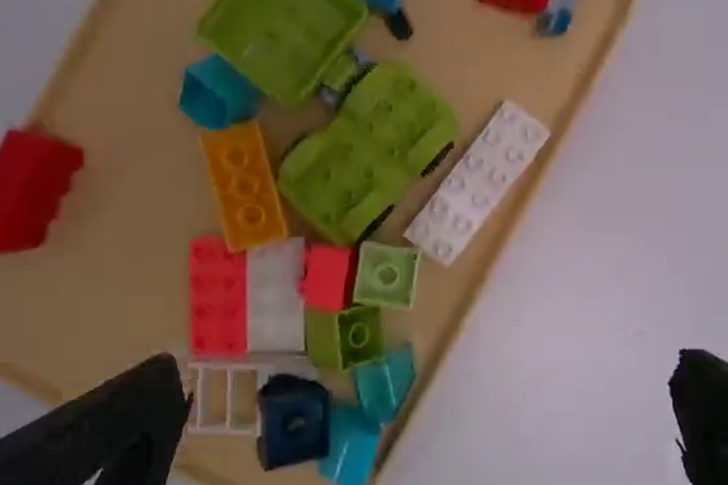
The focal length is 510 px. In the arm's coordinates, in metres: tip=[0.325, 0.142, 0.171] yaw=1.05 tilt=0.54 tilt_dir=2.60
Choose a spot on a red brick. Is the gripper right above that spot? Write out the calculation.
Red brick: pixel (33, 189)
Going straight down, the gripper lands at: (426, 285)
Offset right in the image ≈ -0.207 m
Offset up in the image ≈ 0.054 m
Image right, in the arm's axes = (cos(yaw), sin(yaw)) = (cos(1.05), sin(1.05)) = (0.498, 0.867)
Image up, in the arm's axes = (-sin(yaw), cos(yaw)) = (-0.867, 0.498)
Move = offset right × image right + offset up × image up = -0.207 × (0.498, 0.867) + 0.054 × (-0.867, 0.498) = (-0.150, -0.153) m
New position = tip + move = (0.325, 0.142) + (-0.150, -0.153) = (0.175, -0.011) m
Length of the move = √((-0.150)² + (-0.153)²) = 0.214 m
Lined up (within 0.02 m)? 0.214 ≥ 0.02, so no
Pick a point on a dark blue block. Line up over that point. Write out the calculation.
Dark blue block: pixel (293, 421)
Going straight down, the gripper lands at: (426, 285)
Offset right in the image ≈ -0.064 m
Offset up in the image ≈ -0.061 m
Image right, in the arm's axes = (cos(yaw), sin(yaw)) = (cos(1.05), sin(1.05)) = (0.498, 0.867)
Image up, in the arm's axes = (-sin(yaw), cos(yaw)) = (-0.867, 0.498)
Move = offset right × image right + offset up × image up = -0.064 × (0.498, 0.867) + (-0.061) × (-0.867, 0.498) = (0.021, -0.086) m
New position = tip + move = (0.325, 0.142) + (0.021, -0.086) = (0.346, 0.056) m
Length of the move = √(0.021² + (-0.086)²) = 0.089 m
Lined up before moving (within 0.02 m)? 0.089 ≥ 0.02, so no
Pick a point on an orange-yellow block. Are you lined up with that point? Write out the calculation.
Orange-yellow block: pixel (242, 184)
Going straight down, the gripper lands at: (426, 285)
Offset right in the image ≈ -0.097 m
Offset up in the image ≈ 0.056 m
Image right, in the arm's axes = (cos(yaw), sin(yaw)) = (cos(1.05), sin(1.05)) = (0.498, 0.867)
Image up, in the arm's axes = (-sin(yaw), cos(yaw)) = (-0.867, 0.498)
Move = offset right × image right + offset up × image up = -0.097 × (0.498, 0.867) + 0.056 × (-0.867, 0.498) = (-0.097, -0.056) m
New position = tip + move = (0.325, 0.142) + (-0.097, -0.056) = (0.228, 0.086) m
Length of the move = √((-0.097)² + (-0.056)²) = 0.112 m
Lined up (within 0.02 m)? 0.112 ≥ 0.02, so no
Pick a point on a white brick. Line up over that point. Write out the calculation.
White brick: pixel (479, 181)
Going straight down, the gripper lands at: (426, 285)
Offset right in the image ≈ 0.031 m
Offset up in the image ≈ 0.058 m
Image right, in the arm's axes = (cos(yaw), sin(yaw)) = (cos(1.05), sin(1.05)) = (0.498, 0.867)
Image up, in the arm's axes = (-sin(yaw), cos(yaw)) = (-0.867, 0.498)
Move = offset right × image right + offset up × image up = 0.031 × (0.498, 0.867) + 0.058 × (-0.867, 0.498) = (-0.035, 0.056) m
New position = tip + move = (0.325, 0.142) + (-0.035, 0.056) = (0.290, 0.198) m
Length of the move = √((-0.035)² + 0.056²) = 0.066 m
Lined up before moving (within 0.02 m)? 0.066 ≥ 0.02, so no
